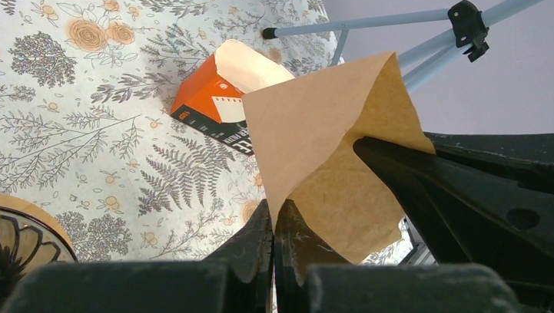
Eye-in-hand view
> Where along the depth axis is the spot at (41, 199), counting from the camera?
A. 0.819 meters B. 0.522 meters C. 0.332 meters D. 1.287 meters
C
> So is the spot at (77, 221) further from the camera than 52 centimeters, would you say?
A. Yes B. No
B
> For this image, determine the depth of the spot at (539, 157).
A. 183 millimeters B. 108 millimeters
B
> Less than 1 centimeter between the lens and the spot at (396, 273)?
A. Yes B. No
B
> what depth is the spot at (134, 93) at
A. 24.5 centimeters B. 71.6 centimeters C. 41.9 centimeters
C
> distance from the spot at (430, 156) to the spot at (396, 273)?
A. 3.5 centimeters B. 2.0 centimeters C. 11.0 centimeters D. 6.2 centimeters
C
